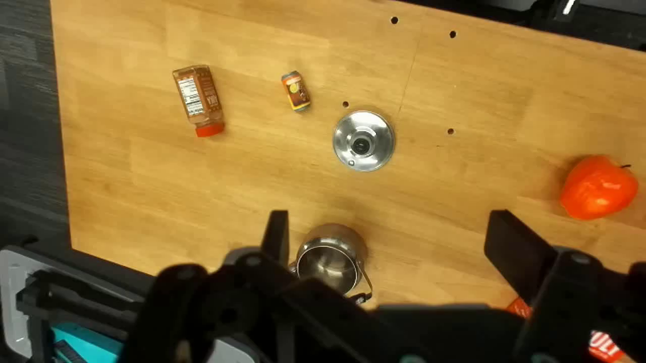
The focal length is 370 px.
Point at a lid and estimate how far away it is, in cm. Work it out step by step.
Location: (212, 129)
Opposite edges: (196, 134), (223, 125)
Span in the image = √((223 - 196)² + (134 - 125)²) = 28 px
Physical span ≈ 4.4 cm
Depth = focal length × physical span / span in the image = 370 × 4.4 / 28 = 58.1 cm
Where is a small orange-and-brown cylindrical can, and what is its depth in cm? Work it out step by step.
Location: (292, 78)
Opposite edges: (289, 72), (304, 110)
Span in the image = √((304 - 289)² + (110 - 72)²) = 41 px
Physical span ≈ 5.8 cm
Depth = focal length × physical span / span in the image = 370 × 5.8 / 41 = 52.3 cm
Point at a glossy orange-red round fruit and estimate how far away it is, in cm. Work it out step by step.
Location: (599, 188)
Opposite edges: (583, 219), (613, 162)
Span in the image = √((613 - 583)² + (219 - 162)²) = 64 px
Physical span ≈ 8.0 cm
Depth = focal length × physical span / span in the image = 370 × 8.0 / 64 = 46.2 cm
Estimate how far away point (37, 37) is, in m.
1.603
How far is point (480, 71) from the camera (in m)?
0.504
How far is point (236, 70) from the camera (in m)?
0.584
